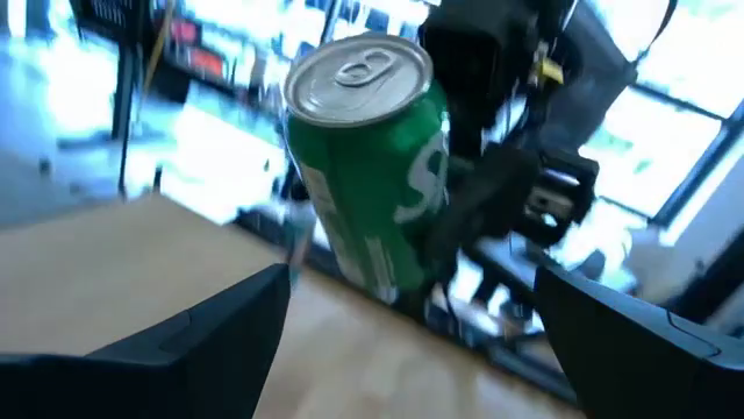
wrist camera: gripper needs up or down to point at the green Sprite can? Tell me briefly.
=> I'd say up.
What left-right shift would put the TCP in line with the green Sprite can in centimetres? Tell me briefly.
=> Around 1.3cm to the left.
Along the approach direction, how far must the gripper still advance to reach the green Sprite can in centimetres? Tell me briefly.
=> About 2.5cm, forward only.
